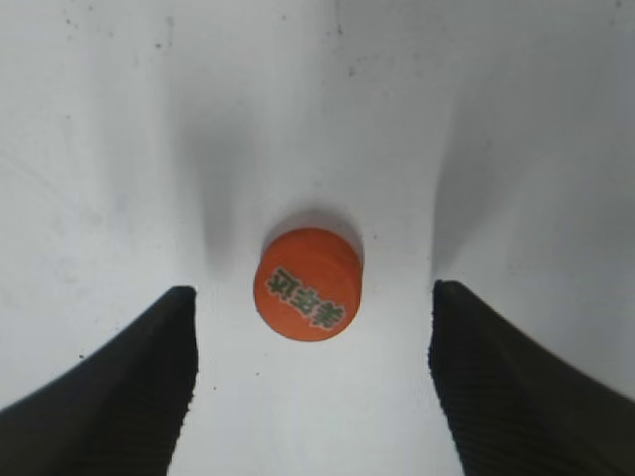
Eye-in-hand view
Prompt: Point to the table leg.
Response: not in the image

Prompt: Point to the cap.
Response: (309,284)

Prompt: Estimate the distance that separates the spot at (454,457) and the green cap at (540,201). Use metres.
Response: not in frame

